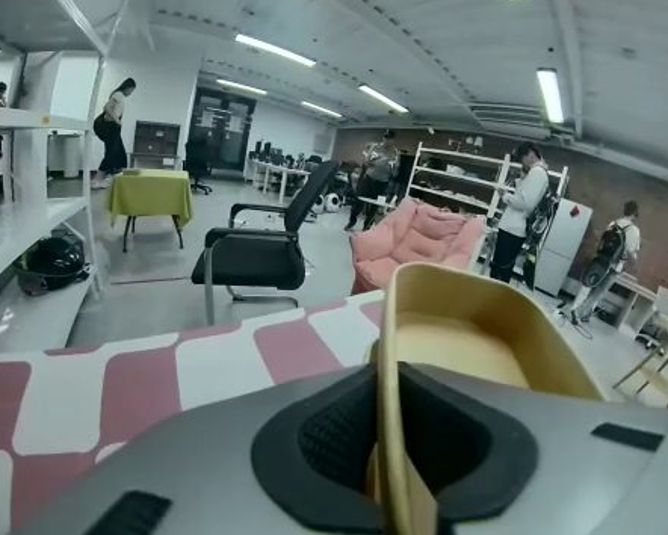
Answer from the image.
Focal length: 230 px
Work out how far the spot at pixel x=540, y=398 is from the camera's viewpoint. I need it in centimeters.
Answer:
5.1 cm.
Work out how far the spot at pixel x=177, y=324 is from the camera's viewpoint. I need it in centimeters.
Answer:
127.3 cm.
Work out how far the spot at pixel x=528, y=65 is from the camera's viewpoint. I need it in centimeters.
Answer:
149.7 cm.
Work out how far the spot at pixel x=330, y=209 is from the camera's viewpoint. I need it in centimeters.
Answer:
493.3 cm.
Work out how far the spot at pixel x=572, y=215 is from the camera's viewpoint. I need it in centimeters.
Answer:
218.5 cm.
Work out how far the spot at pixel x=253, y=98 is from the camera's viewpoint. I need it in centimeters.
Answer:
495.6 cm.
